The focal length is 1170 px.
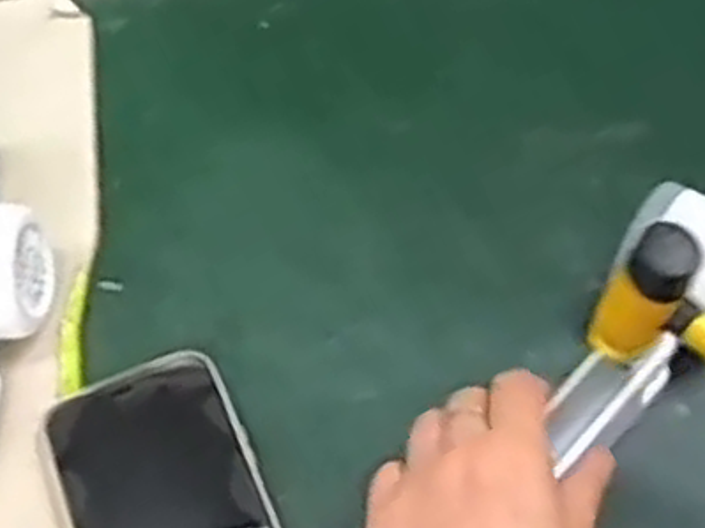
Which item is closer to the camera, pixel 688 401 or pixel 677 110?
pixel 688 401

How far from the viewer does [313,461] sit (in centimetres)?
49.2

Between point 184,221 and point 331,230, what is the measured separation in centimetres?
7.1

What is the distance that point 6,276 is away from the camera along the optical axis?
512 millimetres

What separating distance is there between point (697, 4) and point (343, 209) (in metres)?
0.224

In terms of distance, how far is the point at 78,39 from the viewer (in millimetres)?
625

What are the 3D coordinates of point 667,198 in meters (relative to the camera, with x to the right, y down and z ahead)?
(0.132, -0.027, 0.484)

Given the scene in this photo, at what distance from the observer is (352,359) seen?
0.519 m

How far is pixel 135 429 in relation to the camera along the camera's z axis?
496 millimetres

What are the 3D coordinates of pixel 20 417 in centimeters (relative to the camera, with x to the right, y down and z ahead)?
(-14.1, 6.5, 51.1)

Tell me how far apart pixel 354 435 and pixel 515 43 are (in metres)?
0.226

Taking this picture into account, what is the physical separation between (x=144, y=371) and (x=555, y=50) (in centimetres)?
26.2

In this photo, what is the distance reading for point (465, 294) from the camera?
1.722 ft

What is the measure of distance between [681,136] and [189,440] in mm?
274

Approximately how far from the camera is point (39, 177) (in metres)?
0.581

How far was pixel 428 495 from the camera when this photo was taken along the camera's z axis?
1.302 feet

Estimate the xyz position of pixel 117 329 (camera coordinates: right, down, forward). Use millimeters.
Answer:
(-105, 29, 534)

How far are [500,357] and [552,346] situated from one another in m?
0.022

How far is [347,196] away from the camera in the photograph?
560mm

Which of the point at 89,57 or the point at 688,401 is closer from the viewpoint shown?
the point at 688,401
